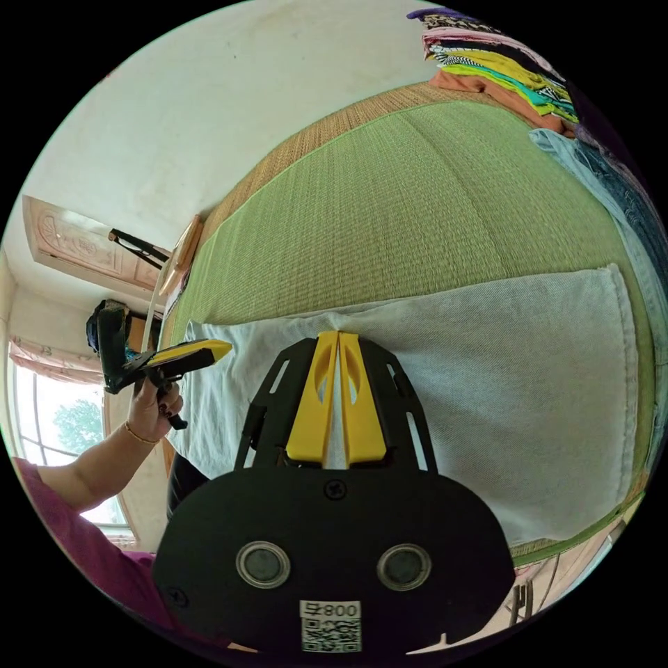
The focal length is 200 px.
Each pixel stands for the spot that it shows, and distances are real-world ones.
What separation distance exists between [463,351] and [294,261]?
0.284m

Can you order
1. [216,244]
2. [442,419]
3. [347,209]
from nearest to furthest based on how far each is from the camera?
[442,419] → [347,209] → [216,244]

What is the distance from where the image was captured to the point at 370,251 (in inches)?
9.30

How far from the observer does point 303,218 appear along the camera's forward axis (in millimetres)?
333

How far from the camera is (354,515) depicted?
39 mm

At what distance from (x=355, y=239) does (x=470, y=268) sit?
157mm

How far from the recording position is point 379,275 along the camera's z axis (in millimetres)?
223

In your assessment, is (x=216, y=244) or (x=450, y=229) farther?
(x=216, y=244)

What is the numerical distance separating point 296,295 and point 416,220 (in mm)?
201

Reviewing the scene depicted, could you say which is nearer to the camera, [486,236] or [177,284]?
[486,236]

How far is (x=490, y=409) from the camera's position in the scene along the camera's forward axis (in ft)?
0.432

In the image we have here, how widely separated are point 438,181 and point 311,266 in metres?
0.230

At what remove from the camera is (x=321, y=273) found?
274 mm

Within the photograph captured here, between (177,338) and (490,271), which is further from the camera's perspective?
(177,338)

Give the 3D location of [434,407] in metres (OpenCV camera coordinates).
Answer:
(0.089, 0.061, 0.159)

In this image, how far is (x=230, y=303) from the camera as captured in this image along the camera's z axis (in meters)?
0.414

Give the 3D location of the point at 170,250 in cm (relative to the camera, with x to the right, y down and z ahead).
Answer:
(-120.9, -65.5, 102.3)

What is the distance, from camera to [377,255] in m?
0.229

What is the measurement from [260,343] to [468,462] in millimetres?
310

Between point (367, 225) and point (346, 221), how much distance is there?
42 mm

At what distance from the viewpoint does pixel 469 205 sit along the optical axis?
0.172 metres

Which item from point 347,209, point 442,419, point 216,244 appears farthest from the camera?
point 216,244

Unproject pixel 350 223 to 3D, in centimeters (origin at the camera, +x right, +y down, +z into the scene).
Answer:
(2.0, -17.7, 26.5)
